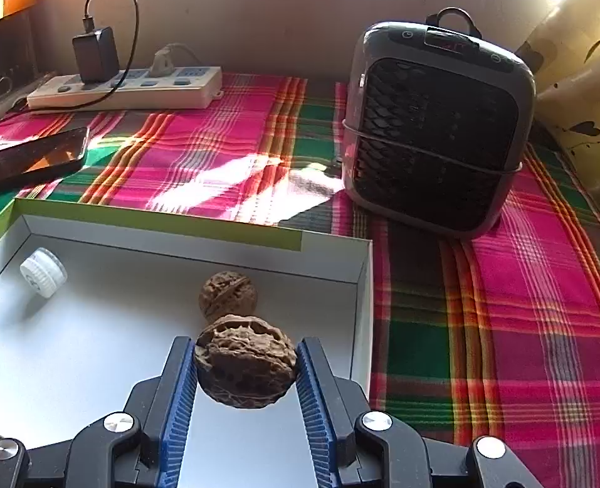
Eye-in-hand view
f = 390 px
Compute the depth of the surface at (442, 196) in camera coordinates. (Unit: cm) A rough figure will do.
approx. 23 centimetres
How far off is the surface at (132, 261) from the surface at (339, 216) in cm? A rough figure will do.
approx. 14 centimetres
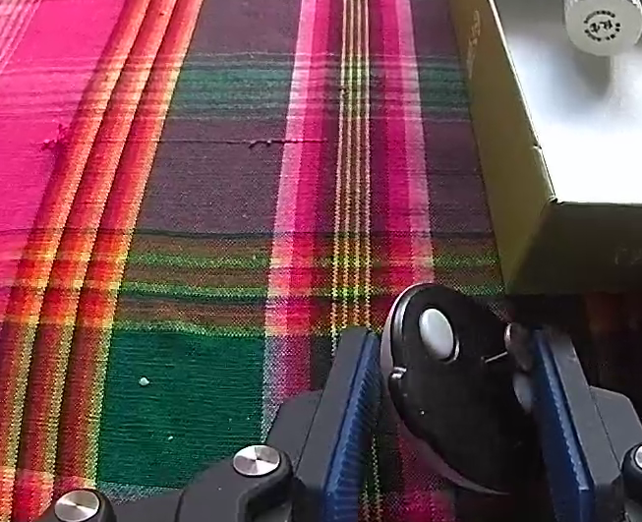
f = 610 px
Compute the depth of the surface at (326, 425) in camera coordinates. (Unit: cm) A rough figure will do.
approx. 9 centimetres
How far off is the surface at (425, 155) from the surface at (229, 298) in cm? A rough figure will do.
approx. 7 centimetres
